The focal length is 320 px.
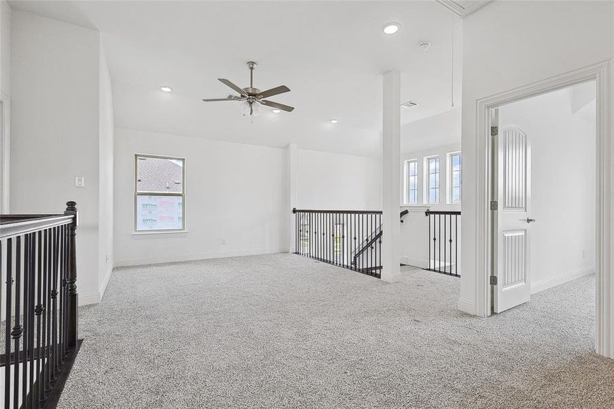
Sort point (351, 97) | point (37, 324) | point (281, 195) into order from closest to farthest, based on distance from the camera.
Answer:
1. point (37, 324)
2. point (351, 97)
3. point (281, 195)

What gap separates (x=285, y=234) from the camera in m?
7.10

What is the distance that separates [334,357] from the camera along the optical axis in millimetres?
2102

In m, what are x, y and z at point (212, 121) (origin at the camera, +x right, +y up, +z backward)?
(-1.71, 1.50, -5.83)

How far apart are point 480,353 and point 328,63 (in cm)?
338

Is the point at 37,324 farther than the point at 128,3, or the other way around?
the point at 128,3

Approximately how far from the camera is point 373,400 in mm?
1653

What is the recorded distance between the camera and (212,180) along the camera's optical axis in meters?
6.31

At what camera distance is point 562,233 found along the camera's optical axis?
12.8 feet

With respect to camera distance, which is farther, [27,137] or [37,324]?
[27,137]

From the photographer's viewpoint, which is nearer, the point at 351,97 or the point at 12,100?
the point at 12,100

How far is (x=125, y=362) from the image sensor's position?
6.70 feet

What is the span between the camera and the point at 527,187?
3223 mm

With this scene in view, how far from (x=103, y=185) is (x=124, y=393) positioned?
2684 mm

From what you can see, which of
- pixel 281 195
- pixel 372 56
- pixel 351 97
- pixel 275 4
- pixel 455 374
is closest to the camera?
pixel 455 374

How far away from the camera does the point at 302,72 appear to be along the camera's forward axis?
13.8 ft

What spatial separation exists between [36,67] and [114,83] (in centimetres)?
154

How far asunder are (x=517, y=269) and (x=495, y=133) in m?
1.36

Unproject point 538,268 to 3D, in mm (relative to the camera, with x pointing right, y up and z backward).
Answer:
(2636, -733, -3650)

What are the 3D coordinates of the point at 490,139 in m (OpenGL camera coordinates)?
(1.63, 0.58, -2.84)

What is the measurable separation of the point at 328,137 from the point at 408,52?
364 cm

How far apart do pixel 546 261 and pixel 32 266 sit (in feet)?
15.2

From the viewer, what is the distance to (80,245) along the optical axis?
3.28 metres
